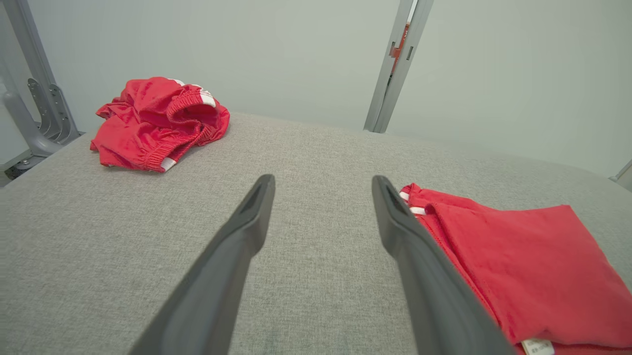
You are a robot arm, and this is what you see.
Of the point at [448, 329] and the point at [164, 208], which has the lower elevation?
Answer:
point at [164, 208]
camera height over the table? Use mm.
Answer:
194
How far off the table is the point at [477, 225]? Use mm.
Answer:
39
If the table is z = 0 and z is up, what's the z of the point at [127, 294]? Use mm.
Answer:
0
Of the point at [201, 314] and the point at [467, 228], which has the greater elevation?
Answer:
point at [201, 314]
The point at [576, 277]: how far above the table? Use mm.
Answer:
36
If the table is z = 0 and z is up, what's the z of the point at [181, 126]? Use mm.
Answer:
23
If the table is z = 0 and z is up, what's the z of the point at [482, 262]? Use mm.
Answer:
33
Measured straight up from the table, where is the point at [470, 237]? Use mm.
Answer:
36
